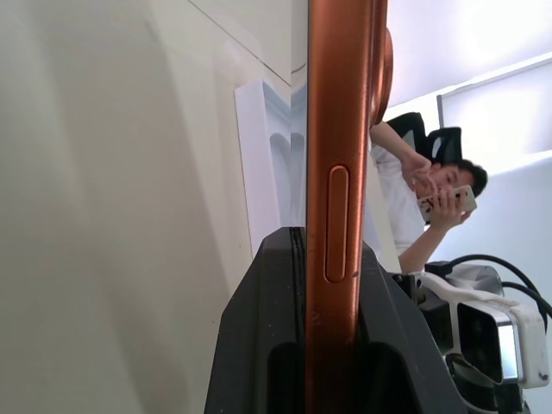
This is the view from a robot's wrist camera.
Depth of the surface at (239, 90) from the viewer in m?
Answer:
0.240 m
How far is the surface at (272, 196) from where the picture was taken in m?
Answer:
0.226 m
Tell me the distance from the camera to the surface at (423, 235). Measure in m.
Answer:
1.026 m
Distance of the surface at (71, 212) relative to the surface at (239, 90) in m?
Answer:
0.164 m
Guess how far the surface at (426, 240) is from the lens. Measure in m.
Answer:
1.010 m
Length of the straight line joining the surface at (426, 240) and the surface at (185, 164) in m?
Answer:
0.981 m
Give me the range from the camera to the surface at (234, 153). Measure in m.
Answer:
0.217 m
